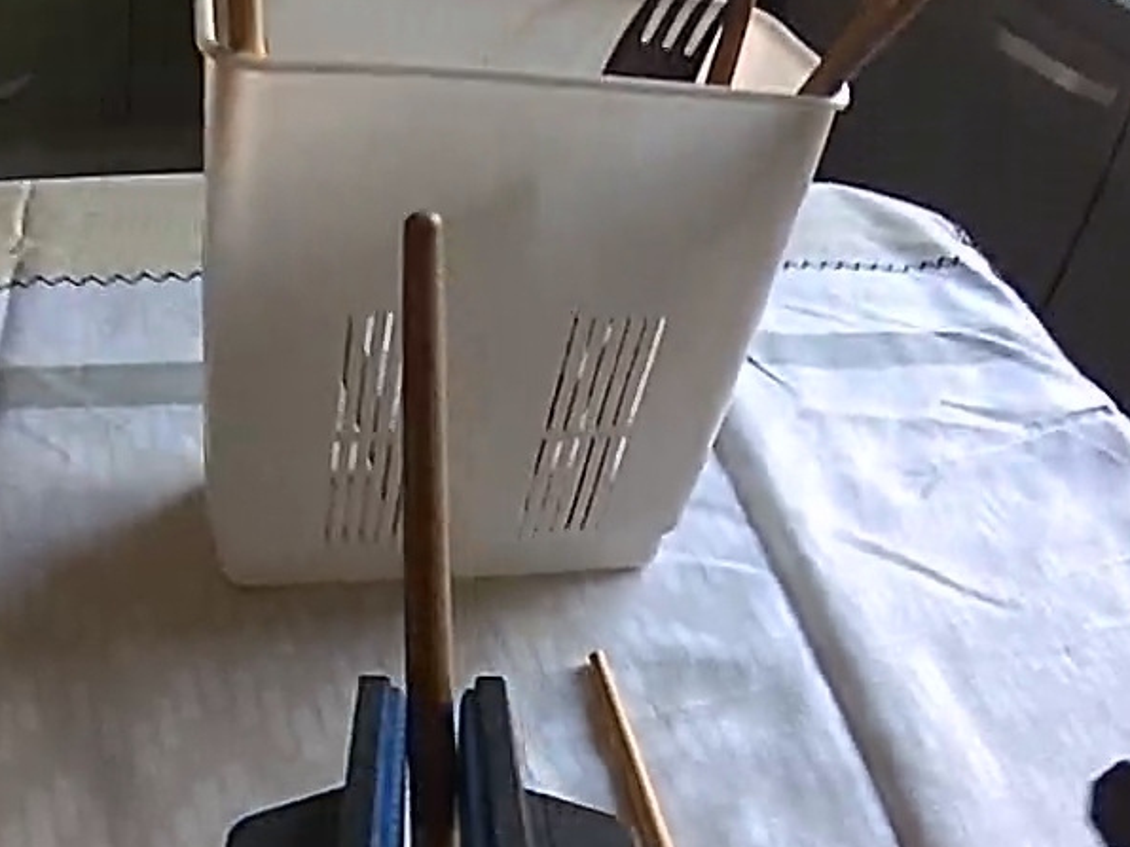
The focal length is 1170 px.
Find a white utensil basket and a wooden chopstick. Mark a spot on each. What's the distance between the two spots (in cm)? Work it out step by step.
White utensil basket: pixel (619, 218), depth ~ 25.3 cm
Wooden chopstick: pixel (429, 535), depth ~ 13.2 cm
Offset in the image plane ~ 7.2 cm
Depth offset = 25.3 - 13.2 = 12.1 cm
Distance = sqrt(offset in the image plane**2 + depth offset**2) = sqrt(7.2**2 + 12.1**2) = 14.1 cm
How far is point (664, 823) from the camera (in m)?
0.27
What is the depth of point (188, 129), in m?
1.90
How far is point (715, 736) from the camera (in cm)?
30.1
